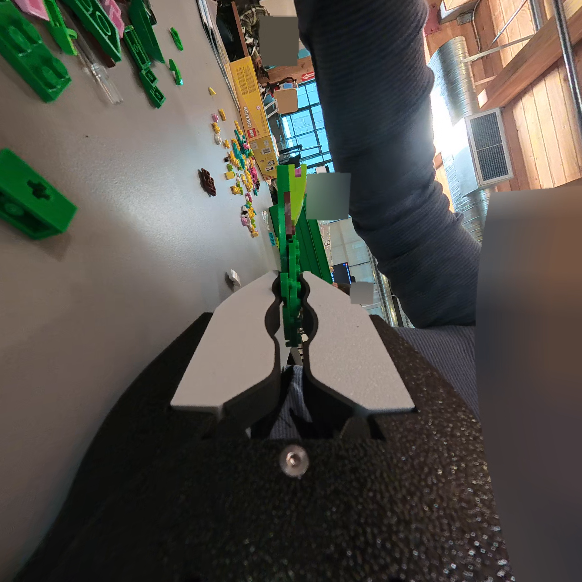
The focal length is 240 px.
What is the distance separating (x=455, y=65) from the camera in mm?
2421

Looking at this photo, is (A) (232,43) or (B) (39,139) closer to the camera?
(B) (39,139)

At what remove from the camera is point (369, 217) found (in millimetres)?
340

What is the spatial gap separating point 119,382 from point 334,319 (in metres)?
0.07

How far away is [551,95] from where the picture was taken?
2349mm

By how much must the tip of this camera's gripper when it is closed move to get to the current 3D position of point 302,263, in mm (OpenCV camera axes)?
(35, -71, 569)

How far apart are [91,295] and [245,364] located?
0.164 ft

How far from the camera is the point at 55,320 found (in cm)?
6.1

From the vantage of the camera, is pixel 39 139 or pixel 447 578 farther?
pixel 39 139

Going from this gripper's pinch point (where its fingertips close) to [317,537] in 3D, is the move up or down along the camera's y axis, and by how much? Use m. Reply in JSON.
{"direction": "down", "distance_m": 0.050}

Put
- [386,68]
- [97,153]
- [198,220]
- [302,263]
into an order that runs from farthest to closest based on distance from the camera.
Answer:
[302,263] → [386,68] → [198,220] → [97,153]

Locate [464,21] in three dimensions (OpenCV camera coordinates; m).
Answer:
(2.083, -3.232, 2.931)

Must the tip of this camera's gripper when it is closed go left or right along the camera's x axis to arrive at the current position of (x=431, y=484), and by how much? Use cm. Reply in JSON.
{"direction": "right", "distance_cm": 2.6}

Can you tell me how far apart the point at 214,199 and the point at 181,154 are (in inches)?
2.04

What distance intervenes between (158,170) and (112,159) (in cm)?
3.7

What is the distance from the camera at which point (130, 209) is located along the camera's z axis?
100mm

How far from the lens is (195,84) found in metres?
0.25

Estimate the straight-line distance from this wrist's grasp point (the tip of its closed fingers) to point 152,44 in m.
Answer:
0.16

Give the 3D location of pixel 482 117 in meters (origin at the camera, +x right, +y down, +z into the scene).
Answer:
(1.824, -1.651, 2.326)

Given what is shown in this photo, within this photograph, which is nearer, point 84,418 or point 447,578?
point 447,578

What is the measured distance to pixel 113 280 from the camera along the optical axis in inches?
3.22

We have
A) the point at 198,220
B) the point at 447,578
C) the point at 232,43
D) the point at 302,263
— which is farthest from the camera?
the point at 232,43

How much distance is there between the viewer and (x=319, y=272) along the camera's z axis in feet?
2.31

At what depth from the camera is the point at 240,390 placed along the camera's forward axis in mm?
67

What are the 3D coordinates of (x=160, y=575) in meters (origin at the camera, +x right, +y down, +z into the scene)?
(-0.020, 0.043, 0.037)

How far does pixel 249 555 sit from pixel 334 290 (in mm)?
86
